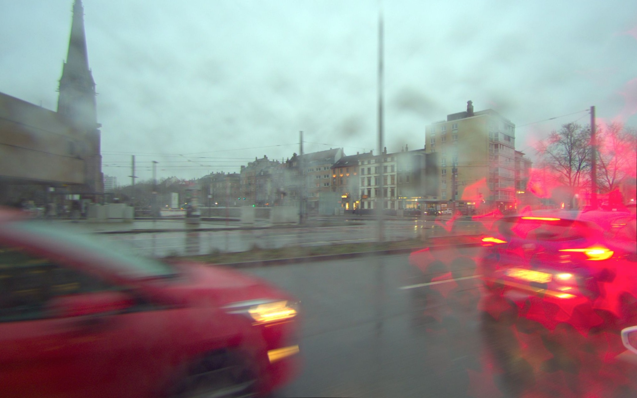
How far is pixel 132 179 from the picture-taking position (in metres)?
38.1

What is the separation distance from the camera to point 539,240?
4430mm

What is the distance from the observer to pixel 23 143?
2045 centimetres

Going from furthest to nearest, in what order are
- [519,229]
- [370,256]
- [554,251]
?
[370,256] → [519,229] → [554,251]

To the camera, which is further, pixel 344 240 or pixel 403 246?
pixel 344 240

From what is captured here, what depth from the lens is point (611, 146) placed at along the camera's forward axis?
22.5 metres

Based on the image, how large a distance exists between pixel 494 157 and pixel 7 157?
85959mm

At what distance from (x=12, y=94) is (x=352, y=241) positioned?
22679 millimetres

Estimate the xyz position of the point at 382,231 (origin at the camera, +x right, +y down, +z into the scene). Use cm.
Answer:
(209, 98, 1114)

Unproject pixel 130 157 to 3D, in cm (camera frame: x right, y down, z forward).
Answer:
(-2205, -488, 3789)

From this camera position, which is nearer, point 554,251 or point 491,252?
point 554,251

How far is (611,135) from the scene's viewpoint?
22.4m

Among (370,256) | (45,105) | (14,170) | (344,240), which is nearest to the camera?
(370,256)

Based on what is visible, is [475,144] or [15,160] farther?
[475,144]

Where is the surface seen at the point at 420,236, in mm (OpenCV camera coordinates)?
(3788, 1281, 12393)

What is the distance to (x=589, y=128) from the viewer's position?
19435mm

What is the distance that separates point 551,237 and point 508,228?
21.4 inches

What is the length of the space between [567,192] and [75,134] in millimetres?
89834

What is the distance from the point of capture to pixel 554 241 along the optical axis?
4296 millimetres

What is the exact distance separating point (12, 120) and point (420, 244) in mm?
24548

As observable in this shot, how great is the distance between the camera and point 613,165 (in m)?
22.5

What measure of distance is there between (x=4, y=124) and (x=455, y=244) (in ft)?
82.7

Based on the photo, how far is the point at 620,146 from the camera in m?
22.1
